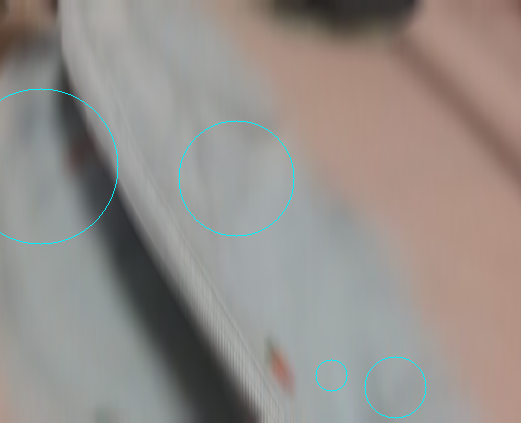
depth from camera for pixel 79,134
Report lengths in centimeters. 27 cm
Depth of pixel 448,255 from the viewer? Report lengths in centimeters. 36 cm
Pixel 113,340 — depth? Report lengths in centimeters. 20 cm
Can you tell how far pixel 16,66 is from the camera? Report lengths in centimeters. 31 cm
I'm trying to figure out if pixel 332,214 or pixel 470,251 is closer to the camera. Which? Pixel 332,214
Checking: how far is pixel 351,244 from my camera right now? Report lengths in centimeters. 31 cm
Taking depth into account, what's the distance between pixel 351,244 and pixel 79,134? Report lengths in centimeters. 20 cm
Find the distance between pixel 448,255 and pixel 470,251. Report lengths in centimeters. 4 cm
